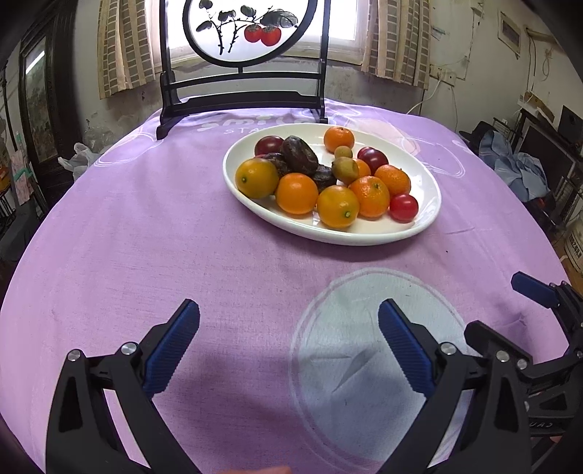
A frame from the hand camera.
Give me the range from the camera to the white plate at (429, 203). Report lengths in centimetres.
Looks like 20.6 centimeters.

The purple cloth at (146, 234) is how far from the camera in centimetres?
The depth is 19.4 centimeters.

